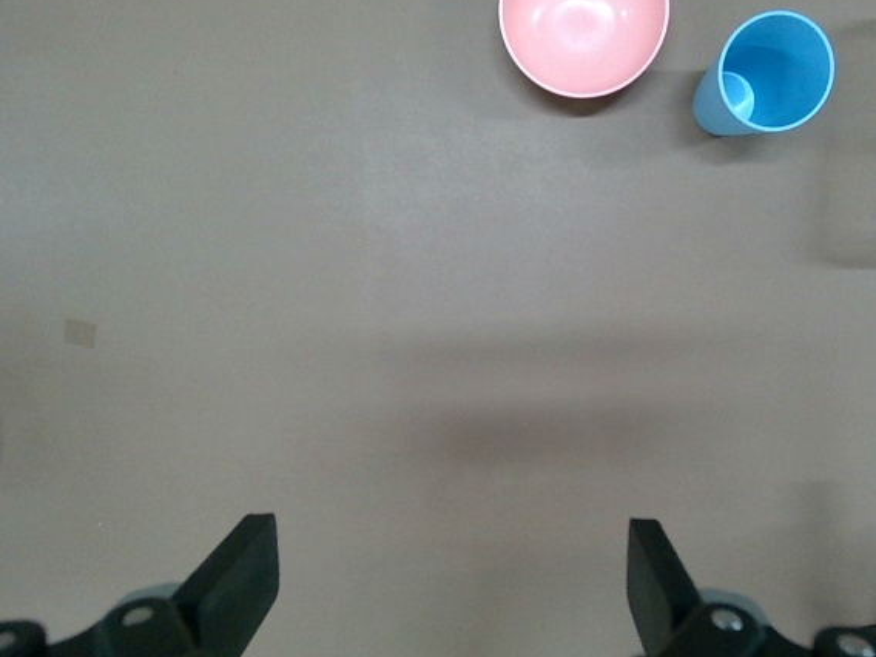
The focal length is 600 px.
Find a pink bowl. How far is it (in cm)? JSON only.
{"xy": [583, 14], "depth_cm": 50.7}
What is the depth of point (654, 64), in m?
0.526
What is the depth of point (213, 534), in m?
0.589
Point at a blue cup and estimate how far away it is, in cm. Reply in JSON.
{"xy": [765, 74], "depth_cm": 49.7}
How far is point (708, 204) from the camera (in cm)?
54.0
